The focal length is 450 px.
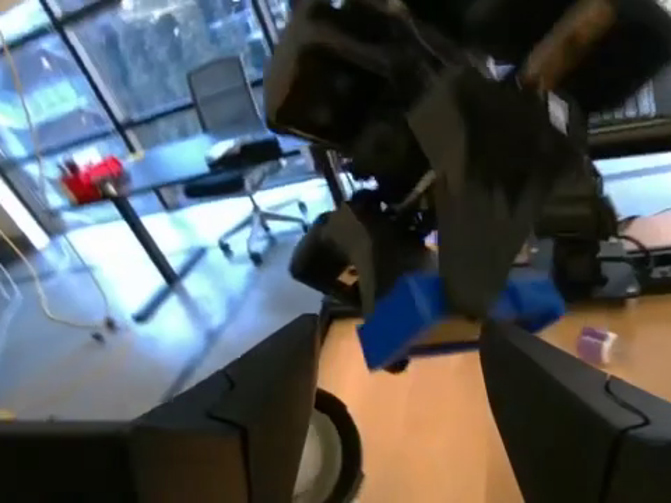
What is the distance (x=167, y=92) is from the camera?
3.95 metres

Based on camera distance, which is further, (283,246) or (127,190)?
(283,246)

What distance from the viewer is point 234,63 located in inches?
116.23

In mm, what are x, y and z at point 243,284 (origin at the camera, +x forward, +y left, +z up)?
(2858, 569, -206)

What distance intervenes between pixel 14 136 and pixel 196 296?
3063 millimetres

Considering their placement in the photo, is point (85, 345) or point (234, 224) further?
point (234, 224)

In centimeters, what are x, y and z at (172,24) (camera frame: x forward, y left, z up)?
(361.3, 127.8, 178.6)

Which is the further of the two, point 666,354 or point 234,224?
point 234,224

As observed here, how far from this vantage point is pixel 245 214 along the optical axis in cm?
358.1

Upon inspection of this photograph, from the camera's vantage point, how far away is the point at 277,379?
0.07 meters

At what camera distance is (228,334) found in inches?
95.91

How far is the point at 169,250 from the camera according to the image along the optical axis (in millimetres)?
3645

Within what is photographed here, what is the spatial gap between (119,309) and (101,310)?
178mm

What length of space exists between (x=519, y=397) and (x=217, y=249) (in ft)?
11.48

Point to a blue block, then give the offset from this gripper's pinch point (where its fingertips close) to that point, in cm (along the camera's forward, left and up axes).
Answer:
(403,316), offset (2.8, -0.5, 0.0)

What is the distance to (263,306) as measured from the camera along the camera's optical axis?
101.34 inches

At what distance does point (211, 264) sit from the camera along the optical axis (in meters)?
3.26

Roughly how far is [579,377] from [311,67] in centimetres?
15.3
